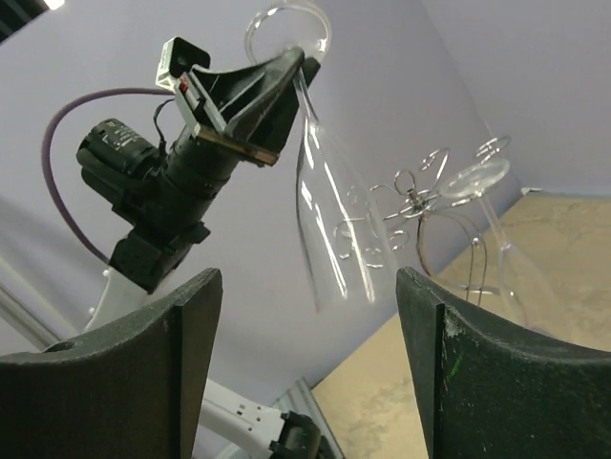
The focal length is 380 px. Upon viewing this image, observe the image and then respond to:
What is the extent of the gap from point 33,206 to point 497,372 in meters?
0.888

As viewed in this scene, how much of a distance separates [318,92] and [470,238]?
0.517 meters

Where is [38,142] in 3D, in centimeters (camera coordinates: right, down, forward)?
(-52.8, -17.7, 71.5)

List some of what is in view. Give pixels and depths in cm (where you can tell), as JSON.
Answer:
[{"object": "wine glass", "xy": [329, 229]}, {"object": "rack", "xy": [420, 206], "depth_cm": 45.5}]

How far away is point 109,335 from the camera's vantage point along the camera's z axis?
8.3cm

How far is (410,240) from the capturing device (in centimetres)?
91.1

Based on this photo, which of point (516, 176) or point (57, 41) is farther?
point (516, 176)

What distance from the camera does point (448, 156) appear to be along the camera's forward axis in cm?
90.4

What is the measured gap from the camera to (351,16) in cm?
80.0

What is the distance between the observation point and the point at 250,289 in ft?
2.742

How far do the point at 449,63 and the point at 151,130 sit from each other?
0.681m

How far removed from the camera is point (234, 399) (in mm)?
551

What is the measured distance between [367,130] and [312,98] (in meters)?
0.141

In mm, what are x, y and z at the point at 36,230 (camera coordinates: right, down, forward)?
(-550, -7, 740)

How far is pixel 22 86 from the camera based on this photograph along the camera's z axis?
69.5 centimetres

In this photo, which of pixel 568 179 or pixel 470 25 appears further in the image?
pixel 568 179

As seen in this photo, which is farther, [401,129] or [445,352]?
[401,129]

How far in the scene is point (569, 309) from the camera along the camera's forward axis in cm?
59.1
